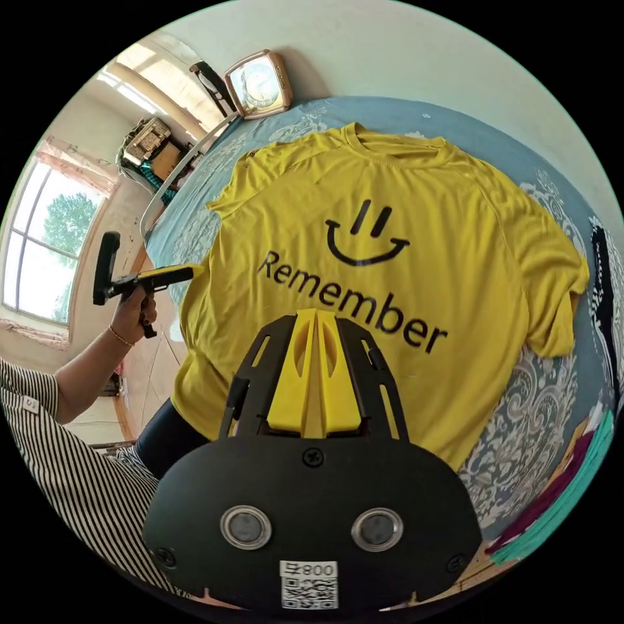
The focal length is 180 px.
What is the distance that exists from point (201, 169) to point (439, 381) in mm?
1372

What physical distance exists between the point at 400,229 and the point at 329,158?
1.038 ft

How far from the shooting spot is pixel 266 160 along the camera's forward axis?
0.484 meters

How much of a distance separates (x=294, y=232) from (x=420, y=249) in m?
0.261

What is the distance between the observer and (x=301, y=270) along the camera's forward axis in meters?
0.352

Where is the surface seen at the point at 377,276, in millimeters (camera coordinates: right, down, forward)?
(106, -68, 291)

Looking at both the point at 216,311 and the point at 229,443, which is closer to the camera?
the point at 229,443

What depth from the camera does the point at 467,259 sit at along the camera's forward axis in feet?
0.782

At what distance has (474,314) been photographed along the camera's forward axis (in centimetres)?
22.3

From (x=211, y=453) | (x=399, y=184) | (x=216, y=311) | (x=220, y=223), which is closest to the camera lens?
(x=211, y=453)

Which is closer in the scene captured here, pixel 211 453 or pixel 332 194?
pixel 211 453

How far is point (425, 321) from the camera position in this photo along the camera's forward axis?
0.829ft

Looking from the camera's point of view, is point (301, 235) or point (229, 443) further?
point (301, 235)

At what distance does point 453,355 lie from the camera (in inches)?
8.93

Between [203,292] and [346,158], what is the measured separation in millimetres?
528

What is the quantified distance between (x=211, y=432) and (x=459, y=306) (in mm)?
542

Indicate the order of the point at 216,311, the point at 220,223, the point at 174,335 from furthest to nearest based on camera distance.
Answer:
1. the point at 174,335
2. the point at 220,223
3. the point at 216,311

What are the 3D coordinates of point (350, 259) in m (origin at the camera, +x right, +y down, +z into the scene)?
(0.065, -0.105, 0.319)

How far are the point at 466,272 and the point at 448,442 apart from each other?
0.276m

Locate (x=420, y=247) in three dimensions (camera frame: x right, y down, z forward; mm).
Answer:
(187, -121, 274)

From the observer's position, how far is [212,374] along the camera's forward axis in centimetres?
37.0

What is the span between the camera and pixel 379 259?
0.968 feet

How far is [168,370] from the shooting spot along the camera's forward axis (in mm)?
1588
